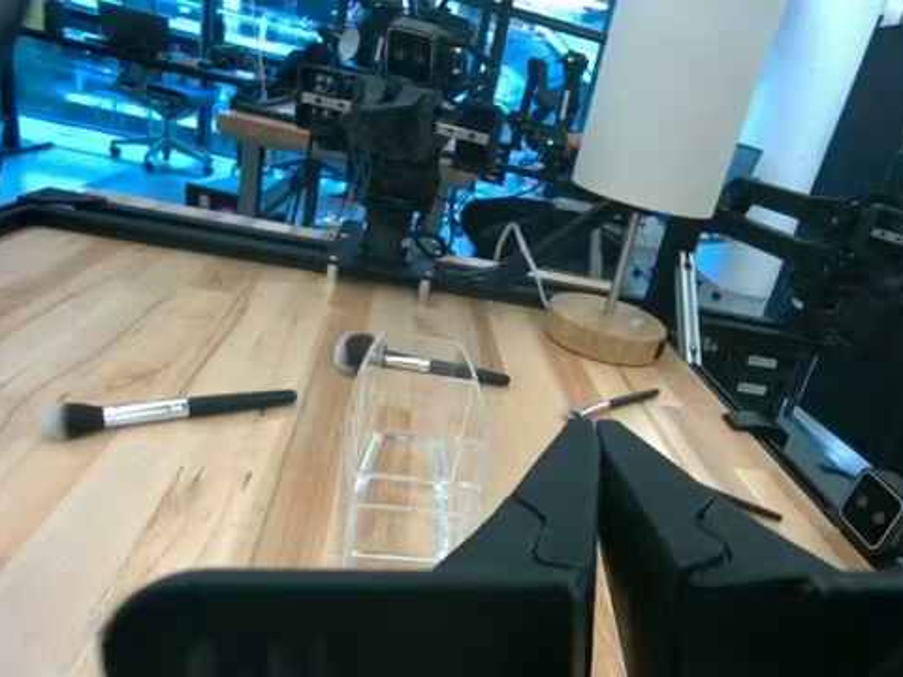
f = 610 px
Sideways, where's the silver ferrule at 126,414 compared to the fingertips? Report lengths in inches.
Left 10.8 inches.

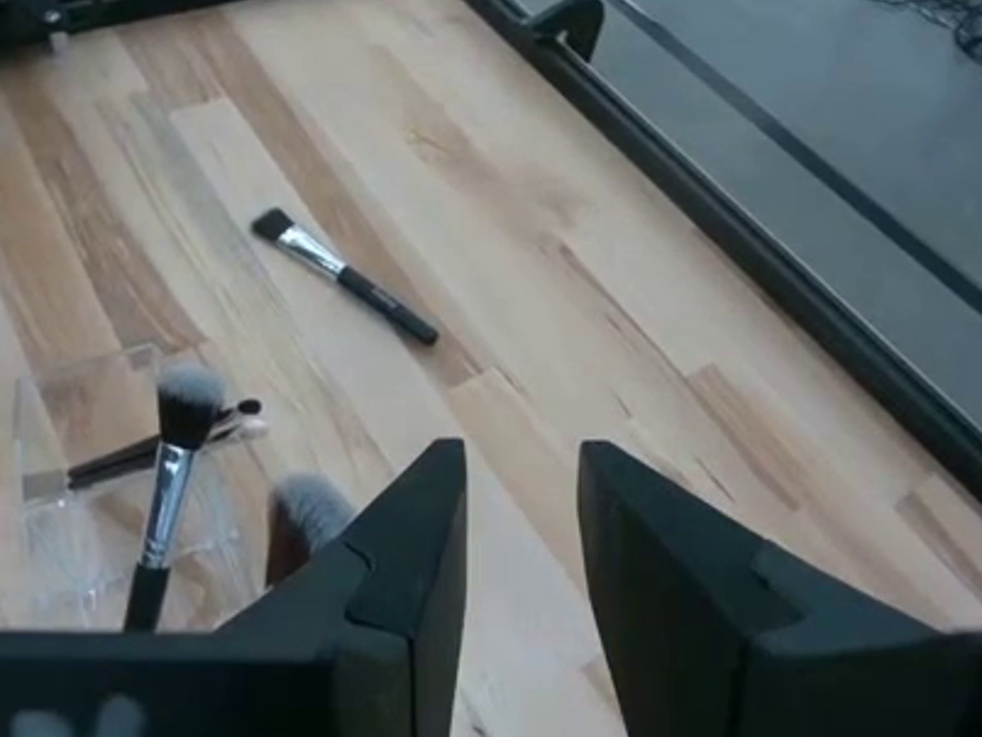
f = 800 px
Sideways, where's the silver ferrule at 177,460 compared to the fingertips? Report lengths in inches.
Left 3.9 inches.

